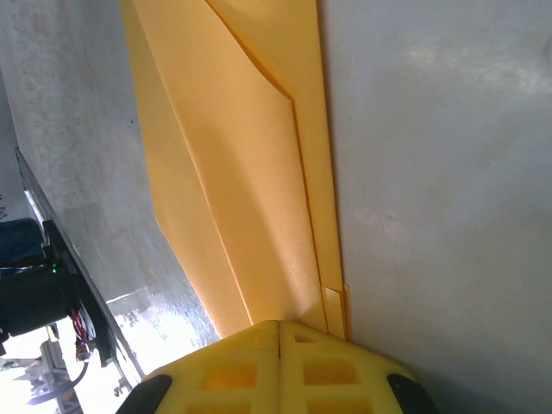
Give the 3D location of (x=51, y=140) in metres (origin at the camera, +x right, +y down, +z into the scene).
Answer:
(-0.199, -0.062, 0.296)

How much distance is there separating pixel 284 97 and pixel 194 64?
0.037 meters

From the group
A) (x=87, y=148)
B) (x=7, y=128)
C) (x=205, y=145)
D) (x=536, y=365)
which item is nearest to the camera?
(x=536, y=365)

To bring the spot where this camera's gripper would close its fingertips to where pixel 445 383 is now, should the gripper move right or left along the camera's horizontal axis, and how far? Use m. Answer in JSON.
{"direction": "right", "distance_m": 0.030}

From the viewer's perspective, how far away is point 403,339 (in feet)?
0.217

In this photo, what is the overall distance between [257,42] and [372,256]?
0.052m

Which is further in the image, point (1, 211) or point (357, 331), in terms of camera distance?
point (1, 211)

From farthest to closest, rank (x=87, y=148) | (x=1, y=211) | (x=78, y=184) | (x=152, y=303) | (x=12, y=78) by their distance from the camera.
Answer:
1. (x=1, y=211)
2. (x=12, y=78)
3. (x=78, y=184)
4. (x=87, y=148)
5. (x=152, y=303)

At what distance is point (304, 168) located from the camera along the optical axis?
2.86 inches

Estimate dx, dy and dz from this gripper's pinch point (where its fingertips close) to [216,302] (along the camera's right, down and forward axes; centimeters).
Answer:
(-2.3, -0.2, 3.1)

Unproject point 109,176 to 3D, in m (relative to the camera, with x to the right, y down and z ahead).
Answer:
(-0.094, -0.019, 0.189)

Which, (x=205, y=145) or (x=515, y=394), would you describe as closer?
(x=515, y=394)

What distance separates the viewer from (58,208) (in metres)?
0.355

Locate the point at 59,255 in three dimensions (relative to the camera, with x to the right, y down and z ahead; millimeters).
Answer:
(-241, 50, 375)

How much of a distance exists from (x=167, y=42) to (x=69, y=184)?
23.0 centimetres

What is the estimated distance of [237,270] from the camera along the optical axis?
4.06 inches

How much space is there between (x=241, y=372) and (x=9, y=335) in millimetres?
362

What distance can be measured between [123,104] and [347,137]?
119 millimetres

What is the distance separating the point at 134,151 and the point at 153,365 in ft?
0.466

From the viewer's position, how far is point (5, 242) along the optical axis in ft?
1.557

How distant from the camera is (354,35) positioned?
0.059 m

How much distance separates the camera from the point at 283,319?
92 millimetres

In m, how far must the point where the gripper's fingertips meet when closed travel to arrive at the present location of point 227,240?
0.032

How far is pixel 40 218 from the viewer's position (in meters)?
0.502

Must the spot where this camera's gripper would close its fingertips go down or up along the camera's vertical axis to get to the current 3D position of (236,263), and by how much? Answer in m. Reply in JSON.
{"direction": "up", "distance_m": 0.019}

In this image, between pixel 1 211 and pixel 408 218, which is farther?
pixel 1 211

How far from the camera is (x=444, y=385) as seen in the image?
0.202ft
